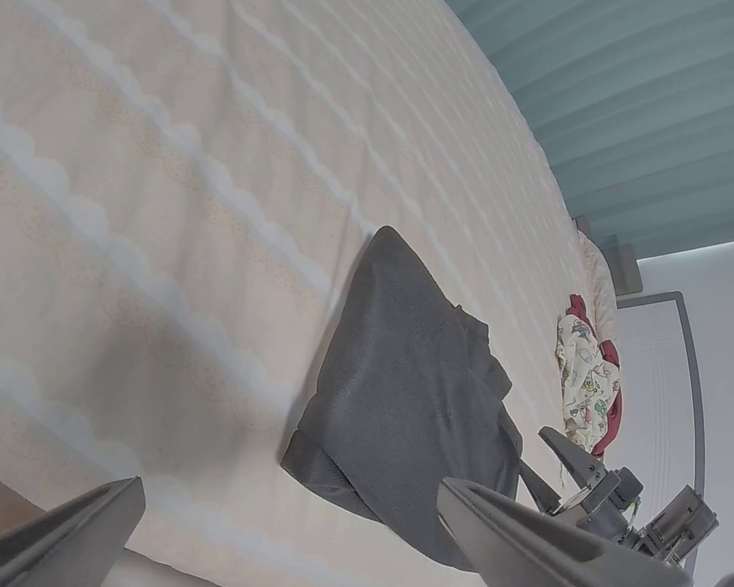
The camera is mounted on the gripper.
How far is the spot at pixel column 189, row 204 from me, looking through this camera? (in meters) Format: JSON

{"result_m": 0.153}

What's the camera's distance to the spot at pixel column 439, row 176? (in meters) Format: JSON

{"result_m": 0.385}

Looking at this photo, is the spot at pixel column 411, row 506 or the spot at pixel column 346, row 531 farther from where the picture was taken? Format: JSON

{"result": "spot at pixel column 411, row 506"}

Estimate the camera's range to the spot at pixel column 362, row 513. (in meters) Format: JSON

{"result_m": 0.189}

